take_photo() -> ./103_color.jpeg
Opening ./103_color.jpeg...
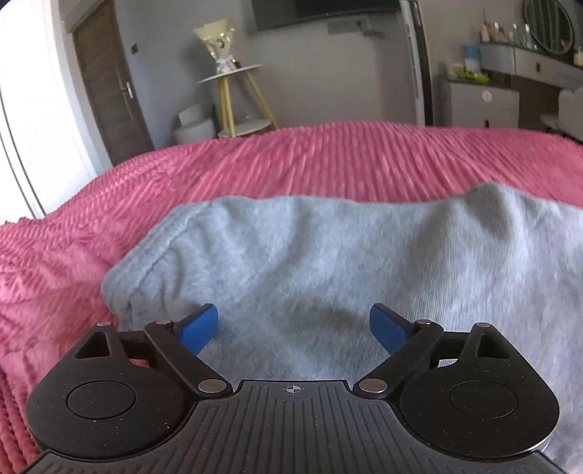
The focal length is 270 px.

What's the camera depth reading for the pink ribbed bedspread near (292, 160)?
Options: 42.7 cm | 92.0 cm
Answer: 42.7 cm
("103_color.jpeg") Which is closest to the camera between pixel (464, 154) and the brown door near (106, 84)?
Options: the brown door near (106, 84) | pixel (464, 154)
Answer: pixel (464, 154)
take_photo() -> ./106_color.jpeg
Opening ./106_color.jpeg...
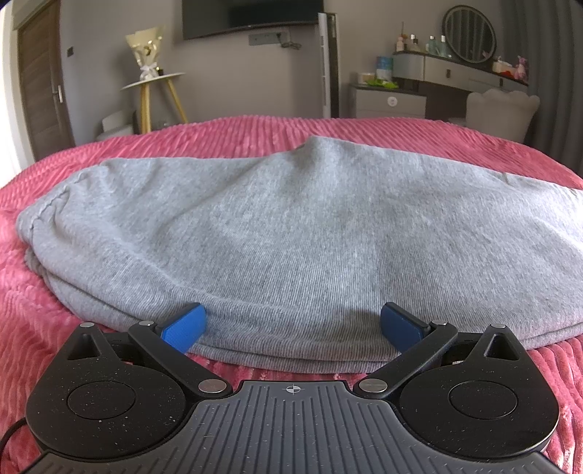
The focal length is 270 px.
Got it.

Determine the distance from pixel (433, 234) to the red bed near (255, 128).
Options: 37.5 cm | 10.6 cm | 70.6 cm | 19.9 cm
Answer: 37.5 cm
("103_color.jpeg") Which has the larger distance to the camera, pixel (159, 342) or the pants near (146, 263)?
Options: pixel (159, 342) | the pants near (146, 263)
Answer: the pants near (146, 263)
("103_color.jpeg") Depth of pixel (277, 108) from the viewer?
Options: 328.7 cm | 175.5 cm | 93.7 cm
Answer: 175.5 cm
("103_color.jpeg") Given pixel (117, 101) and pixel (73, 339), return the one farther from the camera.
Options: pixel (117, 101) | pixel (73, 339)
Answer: pixel (117, 101)
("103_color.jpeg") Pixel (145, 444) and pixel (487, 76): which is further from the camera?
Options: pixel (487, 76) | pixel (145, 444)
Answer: pixel (487, 76)
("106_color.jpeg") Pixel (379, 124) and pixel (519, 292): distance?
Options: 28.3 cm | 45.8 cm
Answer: 45.8 cm
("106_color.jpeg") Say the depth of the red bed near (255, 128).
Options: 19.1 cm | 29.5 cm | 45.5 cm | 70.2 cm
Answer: 45.5 cm
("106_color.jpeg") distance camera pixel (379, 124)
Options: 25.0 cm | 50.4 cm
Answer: 50.4 cm
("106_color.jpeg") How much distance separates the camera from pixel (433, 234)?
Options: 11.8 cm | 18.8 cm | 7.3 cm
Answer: 18.8 cm
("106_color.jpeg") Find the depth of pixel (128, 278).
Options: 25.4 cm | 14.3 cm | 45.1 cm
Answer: 14.3 cm
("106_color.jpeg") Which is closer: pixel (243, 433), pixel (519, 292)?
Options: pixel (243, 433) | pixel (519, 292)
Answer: pixel (243, 433)
